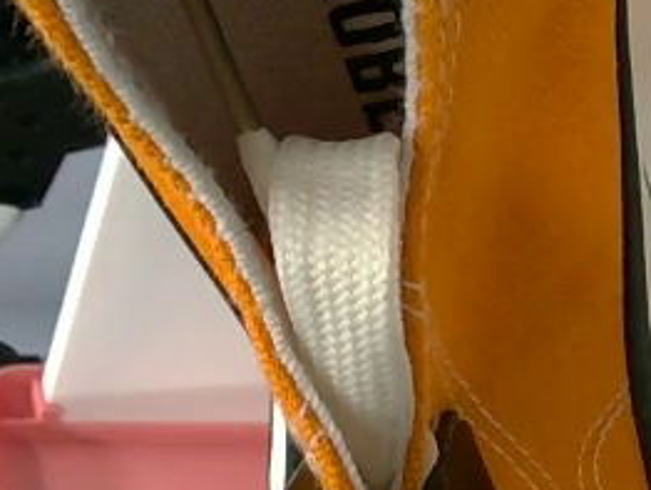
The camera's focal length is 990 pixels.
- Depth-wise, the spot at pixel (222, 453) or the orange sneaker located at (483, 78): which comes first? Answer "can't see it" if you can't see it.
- the orange sneaker located at (483, 78)
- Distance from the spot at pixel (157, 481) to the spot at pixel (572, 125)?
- roughly 8.6 in
